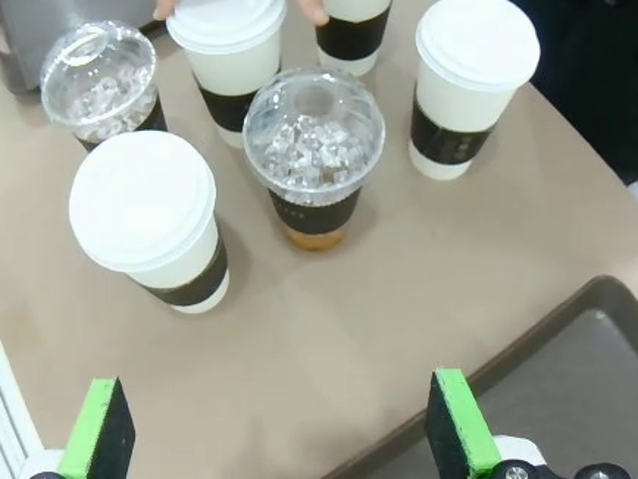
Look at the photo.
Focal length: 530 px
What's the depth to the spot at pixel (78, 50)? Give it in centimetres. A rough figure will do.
33 centimetres.
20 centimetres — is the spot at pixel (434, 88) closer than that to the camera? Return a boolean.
False
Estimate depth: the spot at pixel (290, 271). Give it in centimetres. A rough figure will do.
45 centimetres.
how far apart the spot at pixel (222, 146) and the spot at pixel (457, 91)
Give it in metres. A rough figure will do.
0.24 metres.
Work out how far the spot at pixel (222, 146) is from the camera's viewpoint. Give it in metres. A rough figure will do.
0.50 metres.
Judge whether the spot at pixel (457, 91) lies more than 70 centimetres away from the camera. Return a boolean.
False
